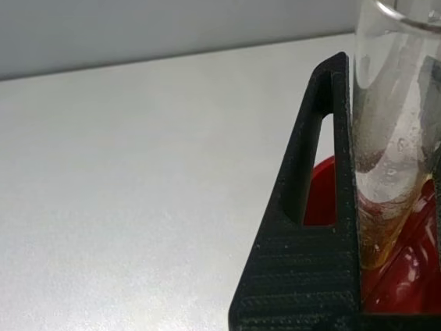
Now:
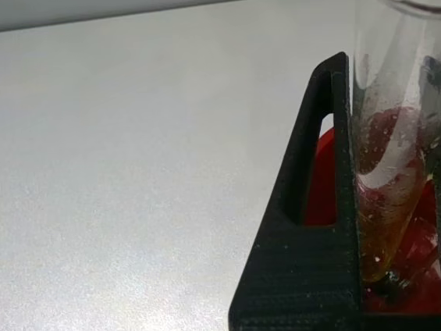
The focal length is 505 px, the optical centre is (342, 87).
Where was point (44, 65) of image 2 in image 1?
[72, 106]
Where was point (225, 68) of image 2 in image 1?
[229, 108]
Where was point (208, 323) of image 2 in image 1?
[214, 330]
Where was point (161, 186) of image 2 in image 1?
[175, 211]
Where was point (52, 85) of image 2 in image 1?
[79, 123]
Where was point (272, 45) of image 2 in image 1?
[270, 88]
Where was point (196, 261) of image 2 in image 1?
[204, 277]
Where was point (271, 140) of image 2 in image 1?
[269, 172]
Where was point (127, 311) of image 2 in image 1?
[146, 319]
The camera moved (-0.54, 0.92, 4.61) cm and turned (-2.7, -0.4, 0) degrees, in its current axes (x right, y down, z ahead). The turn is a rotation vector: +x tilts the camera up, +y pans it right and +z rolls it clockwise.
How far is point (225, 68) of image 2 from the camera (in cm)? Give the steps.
Same point in image 1: (229, 108)
Lens distortion: small
Without the rotation = (229, 108) rotated by (2.7, 0.4, 0) degrees = (233, 84)
Disparity in y = 84 − 68 = 16 px
Pixels from centre = 84 − 87 = -3 px
Depth = (focal length × move down − pixels from centre × move ahead) ÷ disparity = (505 × 0.92 − (-3) × 4.61) ÷ 16 = (464.6 − (-13.83)) ÷ 16 = 478.43 ÷ 16 = 29.9 cm
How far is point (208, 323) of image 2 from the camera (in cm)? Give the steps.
Same point in image 1: (214, 330)
Lens distortion: small
Without the rotation = (214, 330) rotated by (2.7, 0.4, 0) degrees = (220, 301)
Disparity in y = 301 − 323 = -22 px
Pixels from centre = 301 − 87 = 214 px
Depth = (focal length × move down − pixels from centre × move ahead) ÷ disparity = (505 × 0.92 − 214 × 4.61) ÷ (-22) = (464.6 − 986.54) ÷ (-22) = -521.94 ÷ (-22) = 23.7 cm
